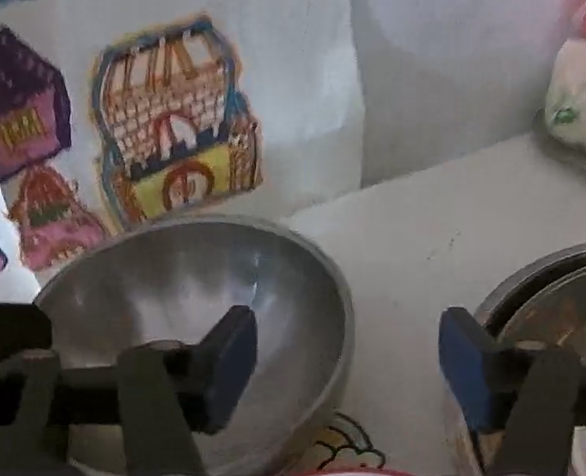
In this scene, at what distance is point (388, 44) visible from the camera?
0.302 meters

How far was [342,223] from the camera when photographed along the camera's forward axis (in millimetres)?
312

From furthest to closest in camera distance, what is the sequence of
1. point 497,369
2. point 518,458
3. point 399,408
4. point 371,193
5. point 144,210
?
point 371,193, point 144,210, point 399,408, point 497,369, point 518,458

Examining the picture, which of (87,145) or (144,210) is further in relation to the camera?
(144,210)

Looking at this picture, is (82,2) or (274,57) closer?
(82,2)

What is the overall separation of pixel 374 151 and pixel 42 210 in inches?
7.30

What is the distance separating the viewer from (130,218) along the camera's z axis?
29.0 cm

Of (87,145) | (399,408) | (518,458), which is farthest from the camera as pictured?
(87,145)

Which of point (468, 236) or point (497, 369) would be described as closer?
point (497, 369)

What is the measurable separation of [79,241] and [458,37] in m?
0.238

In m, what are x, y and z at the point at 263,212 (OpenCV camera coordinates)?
(-0.016, -0.013, 0.316)

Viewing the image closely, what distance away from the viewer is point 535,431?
0.067 metres

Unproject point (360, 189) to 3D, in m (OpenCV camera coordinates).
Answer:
(0.038, -0.028, 0.336)

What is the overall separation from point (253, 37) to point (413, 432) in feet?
0.625

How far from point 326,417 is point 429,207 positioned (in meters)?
0.171

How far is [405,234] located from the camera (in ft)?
0.980

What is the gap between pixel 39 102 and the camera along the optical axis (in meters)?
0.246

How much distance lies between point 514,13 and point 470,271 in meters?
0.166

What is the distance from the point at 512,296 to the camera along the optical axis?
8.53 inches

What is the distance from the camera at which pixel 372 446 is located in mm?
209

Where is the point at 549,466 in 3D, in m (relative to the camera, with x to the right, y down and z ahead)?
(0.029, 0.027, 0.060)

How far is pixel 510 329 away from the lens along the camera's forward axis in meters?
0.206

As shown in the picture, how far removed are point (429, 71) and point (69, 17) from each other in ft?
0.652
